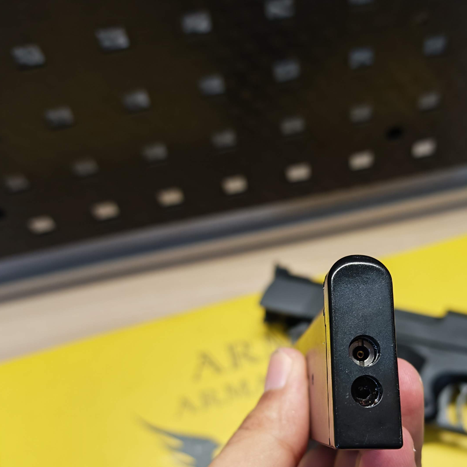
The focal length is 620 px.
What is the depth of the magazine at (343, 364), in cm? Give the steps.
Edges: (344, 256), (357, 449)
Physical size ≈ 5.8 cm
Apparent size = √((357 - 344)² + (449 - 256)²) = 193 px
Distance from the camera = focal length × physical size / apparent size = 620 × 5.8 / 193 = 18.6 cm
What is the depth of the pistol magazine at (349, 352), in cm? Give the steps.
Edges: (344, 256), (356, 449)
Physical size ≈ 5.8 cm
Apparent size = √((356 - 344)² + (449 - 256)²) = 193 px
Distance from the camera = focal length × physical size / apparent size = 620 × 5.8 / 193 = 18.6 cm
